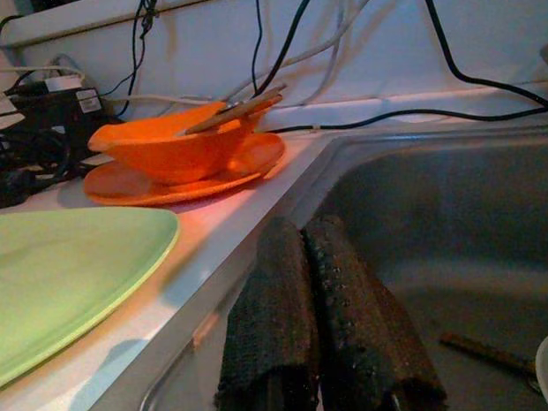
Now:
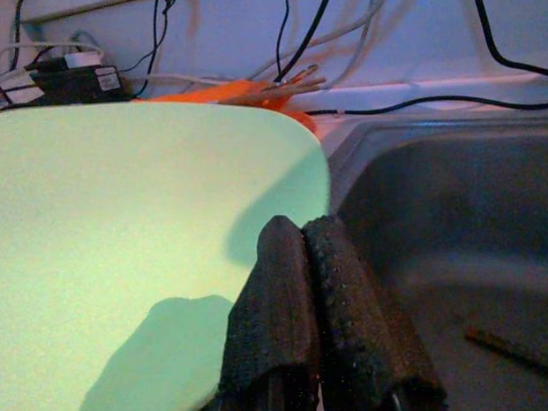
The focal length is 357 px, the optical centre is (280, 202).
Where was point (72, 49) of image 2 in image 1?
[53, 73]
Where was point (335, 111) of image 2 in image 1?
[311, 127]
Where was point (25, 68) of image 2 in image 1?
[5, 93]
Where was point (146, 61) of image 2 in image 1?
[126, 83]
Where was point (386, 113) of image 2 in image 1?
[360, 127]
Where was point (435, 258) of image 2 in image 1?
[410, 266]
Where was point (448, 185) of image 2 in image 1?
[418, 195]
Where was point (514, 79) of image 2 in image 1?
[475, 93]
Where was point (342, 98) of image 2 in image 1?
[317, 114]
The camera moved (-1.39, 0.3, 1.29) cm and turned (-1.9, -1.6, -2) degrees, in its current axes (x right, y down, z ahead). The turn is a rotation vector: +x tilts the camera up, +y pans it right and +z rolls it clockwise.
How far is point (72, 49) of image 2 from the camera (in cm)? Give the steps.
In image 1: (53, 73)
Lens distortion: small
Without the rotation = (53, 73) rotated by (1.9, 1.6, 2) degrees = (69, 54)
Disparity in y = 54 - 49 = 5 px, too small to triangulate
Depth by eye ≈ 64.1 cm
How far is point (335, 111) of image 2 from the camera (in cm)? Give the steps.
In image 1: (311, 127)
Lens distortion: small
Without the rotation = (311, 127) rotated by (1.9, 1.6, 2) degrees = (324, 116)
Disparity in x = 324 - 335 = -11 px
Pixels from centre = 324 - 280 = 44 px
Depth = (focal length × move right - pixels from centre × move ahead) / disparity = (357 × (-1.39) - 44 × 1.29) / (-11) = (-496.23 - 56.76) / (-11) = -552.99 / (-11) = 50.3 cm
